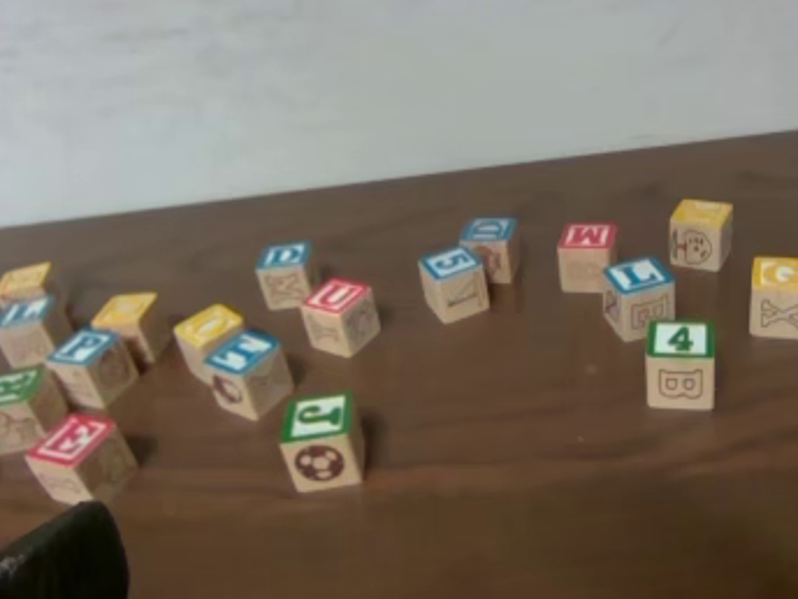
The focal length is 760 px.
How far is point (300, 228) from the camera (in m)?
0.570
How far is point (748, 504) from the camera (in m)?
0.299
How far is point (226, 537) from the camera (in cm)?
32.0
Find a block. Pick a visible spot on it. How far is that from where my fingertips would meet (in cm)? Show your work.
Where the fingertips would meet: pixel (482, 558), depth ≈ 9.5 cm
Block: pixel (323, 451), depth ≈ 32.7 cm
Ahead = object depth − fingertip depth = 32.7 − 9.5 = 23.2 cm
Right of the fingertips ≈ -7.0 cm
Down from the fingertips ≈ 3.9 cm
Straight-line distance = √(ahead² + right² + down²) = √(23.2² + (-7.0)² + 3.9²) = 24.5 cm
